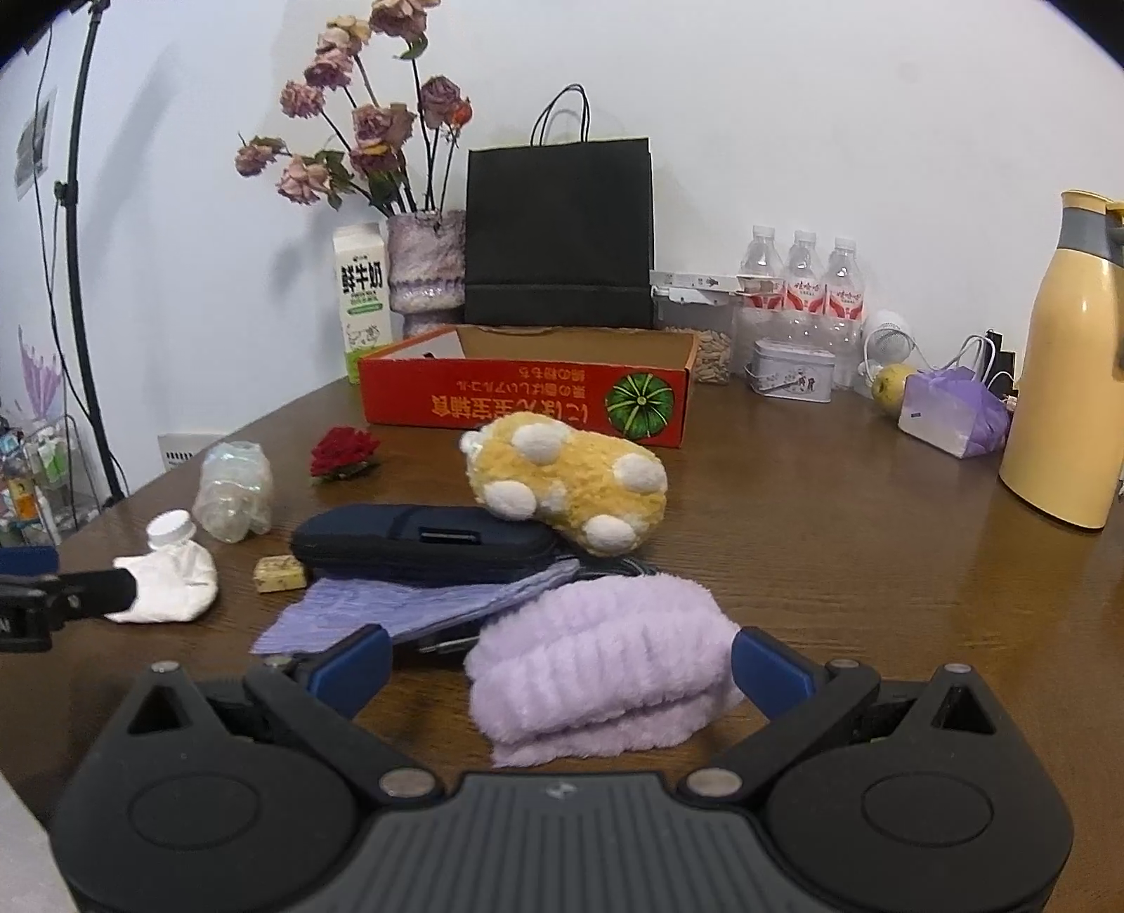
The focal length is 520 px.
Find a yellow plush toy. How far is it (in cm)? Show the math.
Position in the image: (595, 486)
Edge pixels: (544, 522), (580, 430)
Apparent span = √((580 − 544)² + (522 − 430)²) = 99 px
True span ≈ 4.8 cm
Distance from the camera = focal length × true span ÷ apparent span = 520 × 4.8 ÷ 99 = 25.2 cm
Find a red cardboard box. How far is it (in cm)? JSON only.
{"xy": [615, 381], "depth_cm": 43.4}
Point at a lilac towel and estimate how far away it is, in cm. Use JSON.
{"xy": [606, 667], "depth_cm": 15.8}
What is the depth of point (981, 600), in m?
0.24
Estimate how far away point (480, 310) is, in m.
0.68
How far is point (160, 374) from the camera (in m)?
0.99
